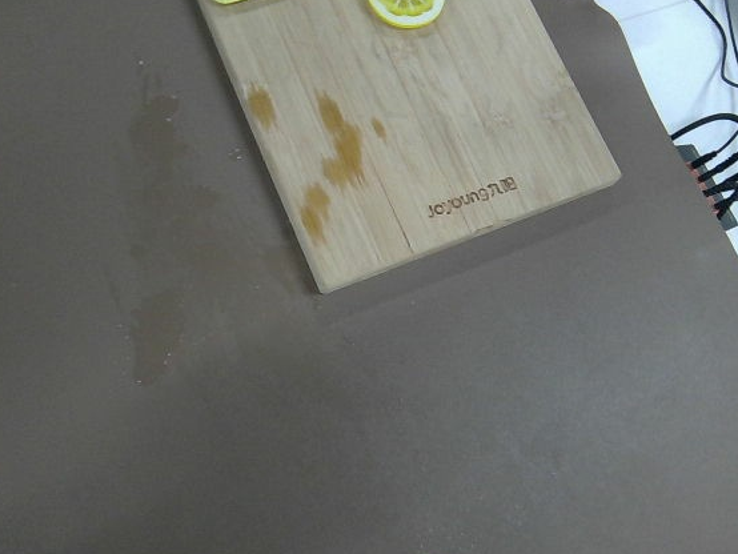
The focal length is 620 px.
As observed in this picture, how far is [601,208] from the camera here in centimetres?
45.7

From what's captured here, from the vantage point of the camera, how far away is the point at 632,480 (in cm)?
40.5

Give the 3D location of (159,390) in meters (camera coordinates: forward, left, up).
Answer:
(0.369, 0.125, -0.068)

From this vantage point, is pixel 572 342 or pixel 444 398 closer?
pixel 444 398

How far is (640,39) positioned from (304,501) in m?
0.57

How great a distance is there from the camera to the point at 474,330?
1.357 ft

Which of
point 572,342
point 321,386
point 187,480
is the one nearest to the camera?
point 187,480

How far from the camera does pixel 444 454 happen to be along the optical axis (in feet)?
1.27

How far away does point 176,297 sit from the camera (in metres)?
0.39

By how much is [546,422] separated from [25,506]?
315 millimetres

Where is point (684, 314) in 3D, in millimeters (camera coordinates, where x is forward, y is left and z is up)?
(445, -231, -28)

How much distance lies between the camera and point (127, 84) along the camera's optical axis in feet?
1.37

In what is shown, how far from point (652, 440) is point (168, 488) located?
315 mm

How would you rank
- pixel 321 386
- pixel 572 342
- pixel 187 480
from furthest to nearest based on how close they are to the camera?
pixel 572 342
pixel 321 386
pixel 187 480

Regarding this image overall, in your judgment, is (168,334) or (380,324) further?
(380,324)

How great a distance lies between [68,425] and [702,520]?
408 millimetres

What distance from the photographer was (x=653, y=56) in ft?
2.09

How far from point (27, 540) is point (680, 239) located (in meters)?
0.47

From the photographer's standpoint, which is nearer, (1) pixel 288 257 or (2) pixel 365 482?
(2) pixel 365 482

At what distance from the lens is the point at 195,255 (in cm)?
39.5

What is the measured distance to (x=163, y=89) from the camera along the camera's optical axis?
42.2 cm

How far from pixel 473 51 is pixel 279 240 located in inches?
7.95

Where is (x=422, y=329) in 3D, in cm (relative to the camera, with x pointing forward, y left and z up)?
(40.8, -3.6, -3.5)
